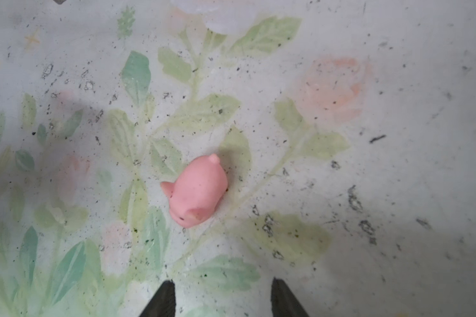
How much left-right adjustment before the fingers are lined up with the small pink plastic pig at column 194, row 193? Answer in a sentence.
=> Measured left/right from the fingertips, the small pink plastic pig at column 194, row 193 sits 1.5 cm to the left.
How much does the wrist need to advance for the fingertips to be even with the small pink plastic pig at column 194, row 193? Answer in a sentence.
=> The along-axis distance from the fingertips to the small pink plastic pig at column 194, row 193 works out to 4.9 cm.
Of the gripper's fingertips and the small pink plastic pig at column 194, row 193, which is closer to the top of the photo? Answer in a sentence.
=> The small pink plastic pig at column 194, row 193 is nearer the top of the photo than the gripper's fingertips.
